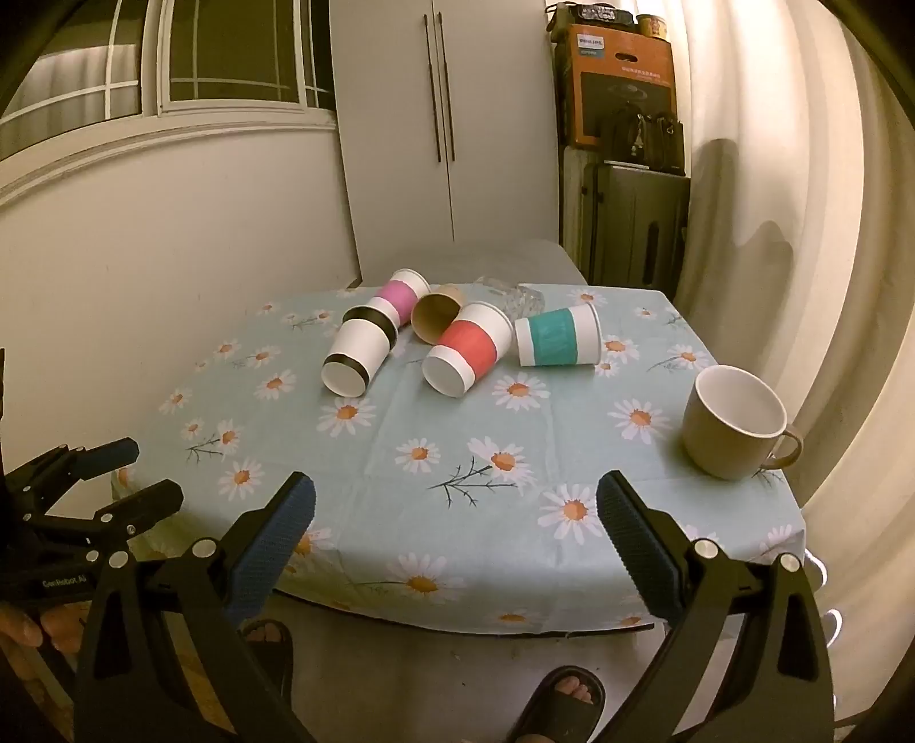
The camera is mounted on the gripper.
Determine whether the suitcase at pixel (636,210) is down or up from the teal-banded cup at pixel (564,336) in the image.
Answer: up
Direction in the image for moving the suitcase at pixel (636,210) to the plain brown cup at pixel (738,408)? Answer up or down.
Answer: down
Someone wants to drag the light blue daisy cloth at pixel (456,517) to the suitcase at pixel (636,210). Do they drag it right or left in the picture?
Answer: right
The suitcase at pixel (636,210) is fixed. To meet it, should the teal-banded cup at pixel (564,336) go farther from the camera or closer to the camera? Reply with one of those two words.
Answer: farther
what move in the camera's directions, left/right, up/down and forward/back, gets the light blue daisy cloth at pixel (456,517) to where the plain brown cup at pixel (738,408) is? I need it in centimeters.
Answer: right: 27.5, up: 7.6, forward: 0.4
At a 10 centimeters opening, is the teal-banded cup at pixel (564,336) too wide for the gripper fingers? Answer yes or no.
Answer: No.
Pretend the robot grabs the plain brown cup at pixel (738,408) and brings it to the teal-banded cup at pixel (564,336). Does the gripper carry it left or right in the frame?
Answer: left
